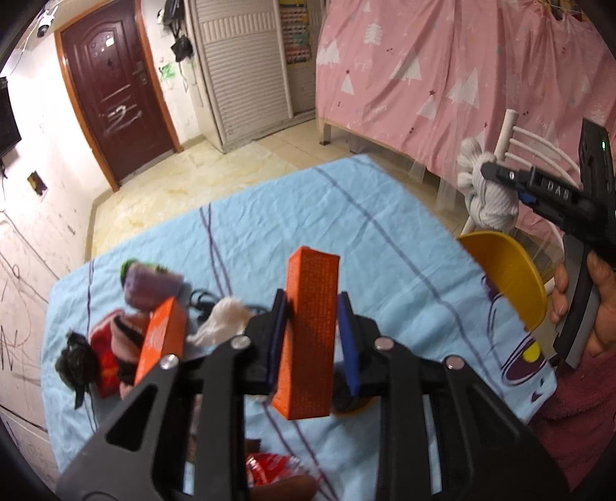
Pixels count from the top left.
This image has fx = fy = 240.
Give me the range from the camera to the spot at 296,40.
The depth is 1.613 metres.
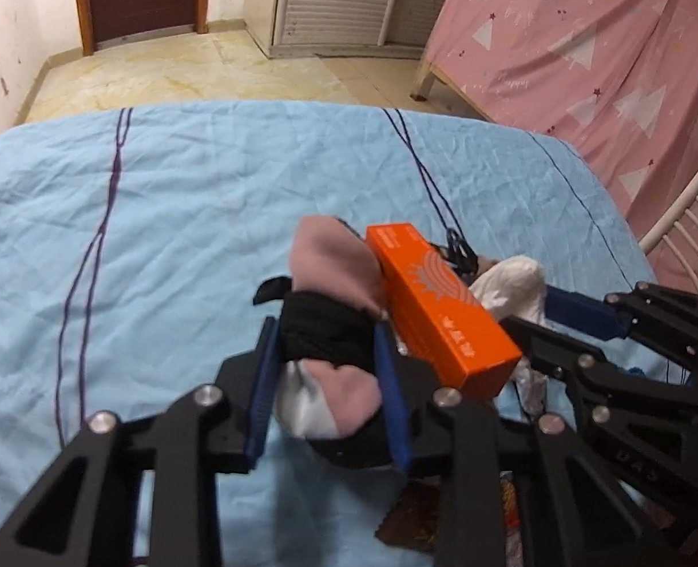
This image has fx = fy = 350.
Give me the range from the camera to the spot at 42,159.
The depth is 0.156 metres.
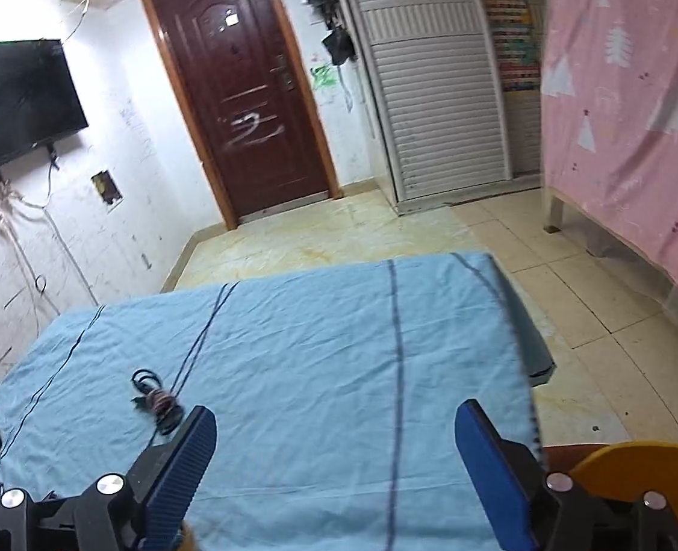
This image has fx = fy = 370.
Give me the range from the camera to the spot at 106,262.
The depth is 1.542 metres.
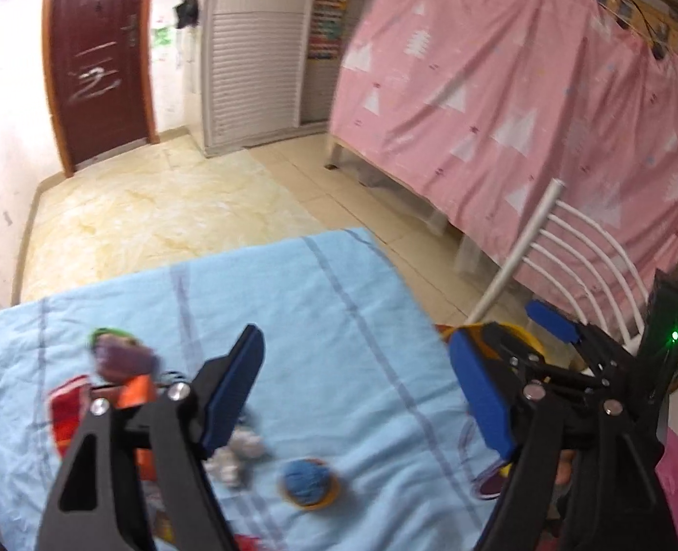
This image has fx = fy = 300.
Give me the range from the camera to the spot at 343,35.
The depth is 1.804 metres.
